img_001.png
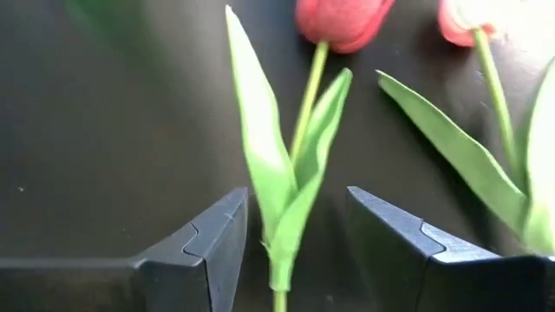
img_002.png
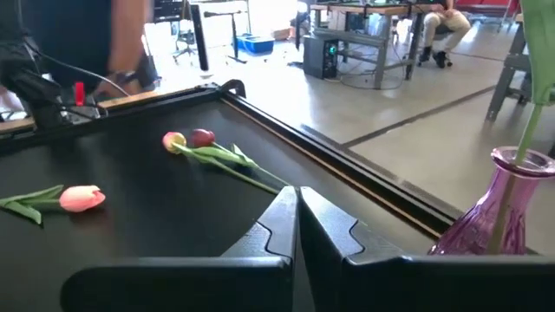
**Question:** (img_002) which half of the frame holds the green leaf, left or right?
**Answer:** left

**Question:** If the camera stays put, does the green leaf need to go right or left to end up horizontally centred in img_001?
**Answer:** left

